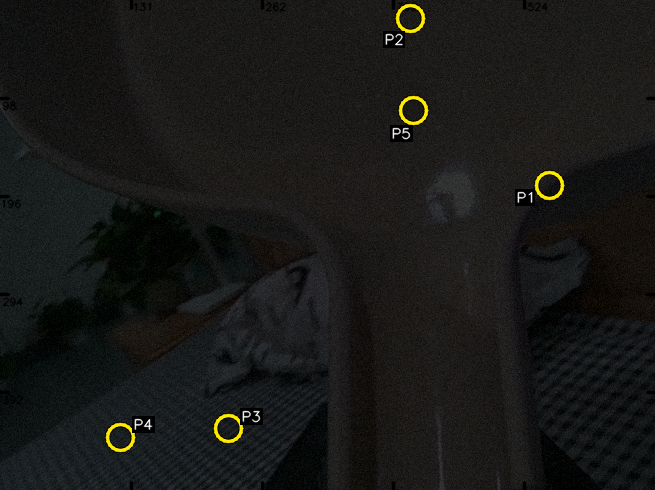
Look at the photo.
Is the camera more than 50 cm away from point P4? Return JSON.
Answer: {"value": true}
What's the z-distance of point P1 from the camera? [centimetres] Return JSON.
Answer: {"value_cm": 9.0}
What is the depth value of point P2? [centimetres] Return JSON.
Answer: {"value_cm": 17.8}
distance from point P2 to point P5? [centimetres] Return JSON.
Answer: {"value_cm": 2.9}
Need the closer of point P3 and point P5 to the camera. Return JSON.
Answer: {"value": "point P5"}
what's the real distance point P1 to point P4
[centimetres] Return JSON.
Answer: {"value_cm": 106.6}
